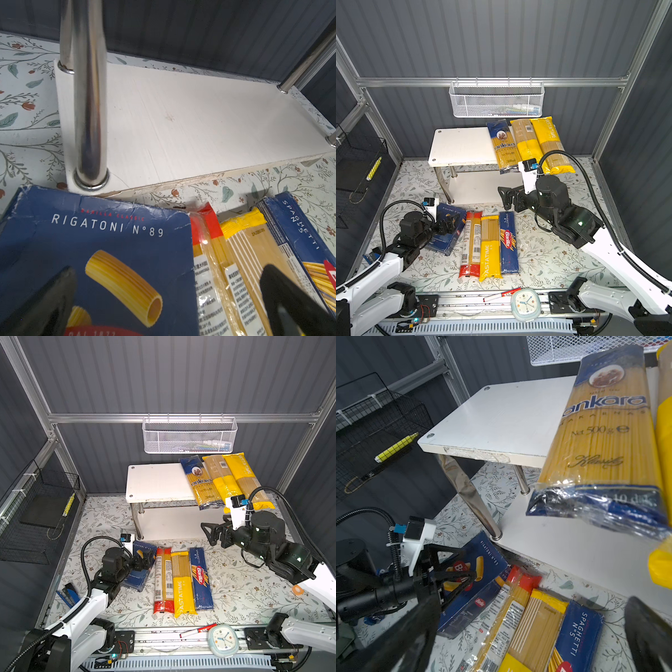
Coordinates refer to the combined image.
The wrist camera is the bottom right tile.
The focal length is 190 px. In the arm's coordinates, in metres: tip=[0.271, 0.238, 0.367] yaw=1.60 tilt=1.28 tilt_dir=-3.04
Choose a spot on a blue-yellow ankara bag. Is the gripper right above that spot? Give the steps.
Blue-yellow ankara bag: pixel (607, 432)
Spot straight below the gripper: (529, 607)
Error right in the picture ~ 0.068 m
Error up in the picture ~ 0.106 m
Picture right, in the arm's axes = (cos(yaw), sin(yaw)) = (cos(1.60), sin(1.60)) = (-0.029, 1.000)
Picture up, in the arm's axes = (-sin(yaw), cos(yaw)) = (-1.000, -0.029)
Move = error right * picture right + error up * picture up = 0.068 * (-0.029, 1.000) + 0.106 * (-1.000, -0.029) = (-0.108, 0.065) m
Goal = tip + move = (0.271, 0.238) + (-0.108, 0.065) = (0.163, 0.303) m
Length of the move = sqrt((-0.108)**2 + 0.065**2) = 0.126 m
Lined up (within 0.02 m)? 0.126 >= 0.02, so no
